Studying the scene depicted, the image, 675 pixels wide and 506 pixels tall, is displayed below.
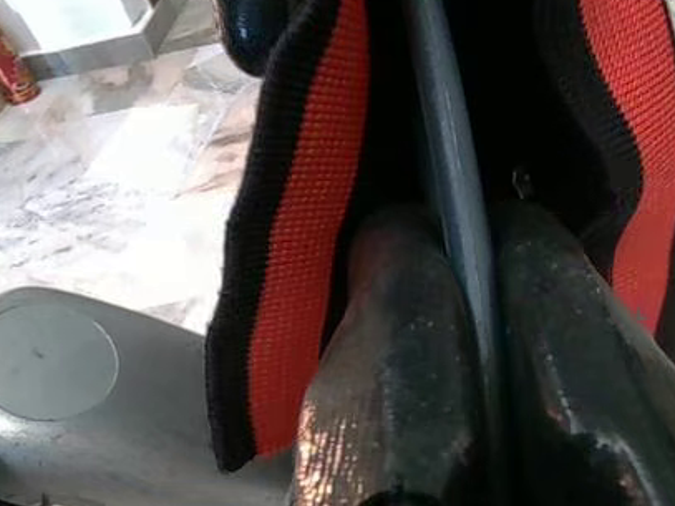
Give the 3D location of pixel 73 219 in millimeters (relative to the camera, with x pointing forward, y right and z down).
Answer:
(1445, -542, -67)

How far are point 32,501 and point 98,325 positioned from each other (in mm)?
72

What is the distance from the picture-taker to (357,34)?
80 mm

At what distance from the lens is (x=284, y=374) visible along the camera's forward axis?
3.83 inches

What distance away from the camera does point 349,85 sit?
0.266 feet

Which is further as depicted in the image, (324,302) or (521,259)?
(324,302)

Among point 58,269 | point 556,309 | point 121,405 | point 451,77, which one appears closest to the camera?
point 556,309

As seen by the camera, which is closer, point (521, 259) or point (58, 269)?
point (521, 259)

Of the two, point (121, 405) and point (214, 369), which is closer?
point (214, 369)

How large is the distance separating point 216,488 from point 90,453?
0.050 meters

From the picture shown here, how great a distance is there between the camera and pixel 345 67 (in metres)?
0.080

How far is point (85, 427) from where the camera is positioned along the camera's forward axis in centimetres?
24.9

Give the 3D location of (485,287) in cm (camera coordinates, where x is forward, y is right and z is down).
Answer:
(6.8, 1.5, 0.4)

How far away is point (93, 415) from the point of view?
0.251 metres

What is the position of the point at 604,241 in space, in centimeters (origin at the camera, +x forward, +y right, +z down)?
(9.6, 4.0, -0.2)

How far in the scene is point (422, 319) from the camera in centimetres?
6.4

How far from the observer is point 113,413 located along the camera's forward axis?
25.4 centimetres

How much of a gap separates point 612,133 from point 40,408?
0.224m

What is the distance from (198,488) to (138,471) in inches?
0.94

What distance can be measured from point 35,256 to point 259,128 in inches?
55.76

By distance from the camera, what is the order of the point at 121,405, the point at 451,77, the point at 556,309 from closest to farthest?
the point at 556,309 → the point at 451,77 → the point at 121,405

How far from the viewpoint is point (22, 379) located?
25.0 centimetres

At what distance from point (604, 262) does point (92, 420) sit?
0.684 feet
